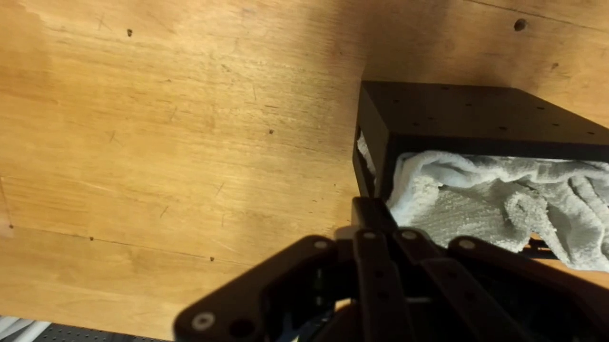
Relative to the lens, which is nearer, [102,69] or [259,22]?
[259,22]

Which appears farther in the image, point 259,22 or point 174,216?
point 174,216

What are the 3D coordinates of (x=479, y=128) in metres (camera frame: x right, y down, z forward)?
(0.098, -0.025, 0.197)

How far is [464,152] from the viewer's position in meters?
0.18

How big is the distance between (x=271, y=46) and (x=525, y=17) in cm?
20.7

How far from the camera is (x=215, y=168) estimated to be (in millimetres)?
348

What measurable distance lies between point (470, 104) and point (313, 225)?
199 millimetres

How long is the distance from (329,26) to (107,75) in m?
0.20

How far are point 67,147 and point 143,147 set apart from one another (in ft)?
0.25

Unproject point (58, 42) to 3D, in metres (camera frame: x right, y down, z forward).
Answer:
(-0.212, -0.112, 0.299)

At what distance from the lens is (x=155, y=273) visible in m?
0.41

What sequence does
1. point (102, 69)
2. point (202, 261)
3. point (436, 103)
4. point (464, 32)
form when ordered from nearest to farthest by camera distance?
1. point (436, 103)
2. point (464, 32)
3. point (102, 69)
4. point (202, 261)

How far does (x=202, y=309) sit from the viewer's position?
0.09 meters

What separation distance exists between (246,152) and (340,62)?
12.2 cm

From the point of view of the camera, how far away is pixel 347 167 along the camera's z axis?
0.34 metres

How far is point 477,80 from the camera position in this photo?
11.94 inches

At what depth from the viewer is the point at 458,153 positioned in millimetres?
185

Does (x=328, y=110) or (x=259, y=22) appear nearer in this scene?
(x=259, y=22)

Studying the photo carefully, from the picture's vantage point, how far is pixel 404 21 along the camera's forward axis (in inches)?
11.18

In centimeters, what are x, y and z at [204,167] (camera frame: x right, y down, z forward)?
(-10.1, -0.5, 34.9)

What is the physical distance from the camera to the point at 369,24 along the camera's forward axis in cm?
28.6

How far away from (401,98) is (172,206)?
0.26m

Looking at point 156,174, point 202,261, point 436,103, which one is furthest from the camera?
point 202,261
